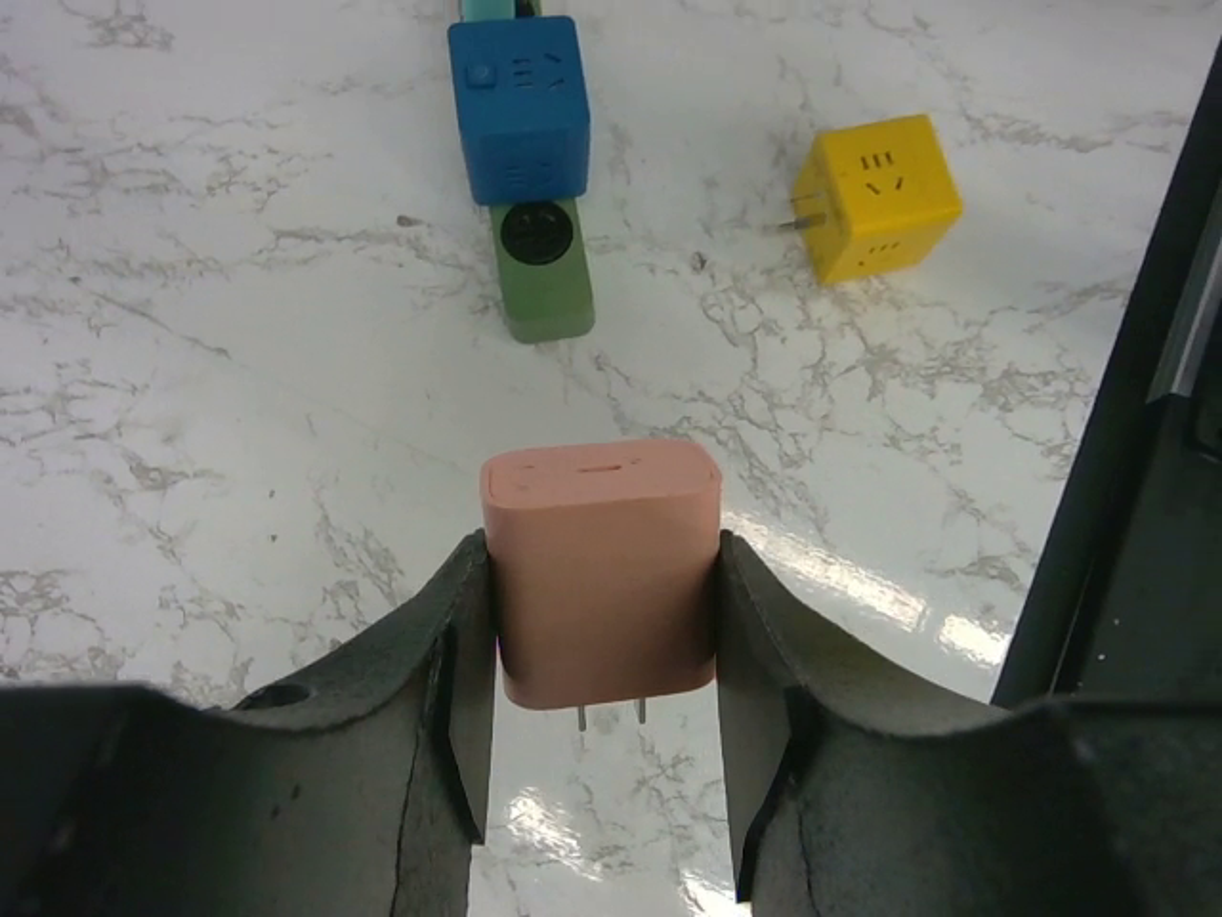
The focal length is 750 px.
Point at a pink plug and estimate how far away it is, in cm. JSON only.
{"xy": [602, 562], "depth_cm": 12.6}
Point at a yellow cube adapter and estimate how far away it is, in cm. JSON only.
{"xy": [879, 197], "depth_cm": 36.0}
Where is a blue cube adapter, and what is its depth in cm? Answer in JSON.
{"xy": [518, 106], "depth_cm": 33.0}
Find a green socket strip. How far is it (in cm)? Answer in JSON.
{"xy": [545, 268], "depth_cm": 37.9}
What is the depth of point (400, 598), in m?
0.370
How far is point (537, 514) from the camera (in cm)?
12.2
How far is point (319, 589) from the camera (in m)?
0.370
